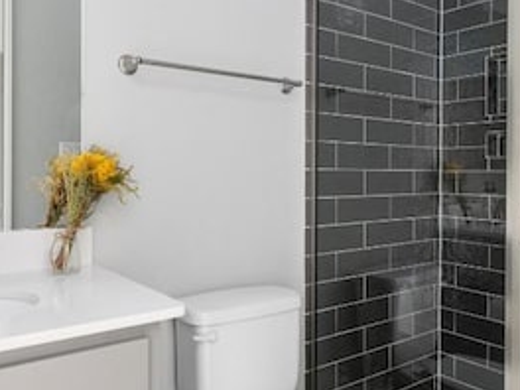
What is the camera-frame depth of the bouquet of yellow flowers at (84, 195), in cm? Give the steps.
Edges: (132, 169), (50, 261)
Actual span across the line of sight ≈ 31.4 cm
Apparent span = √((132 − 50)² + (261 − 169)²) = 123 px
Focal length ≈ 560 px
Depth = focal length × actual span / apparent span = 560 × 31.4 / 123 = 143.0 cm
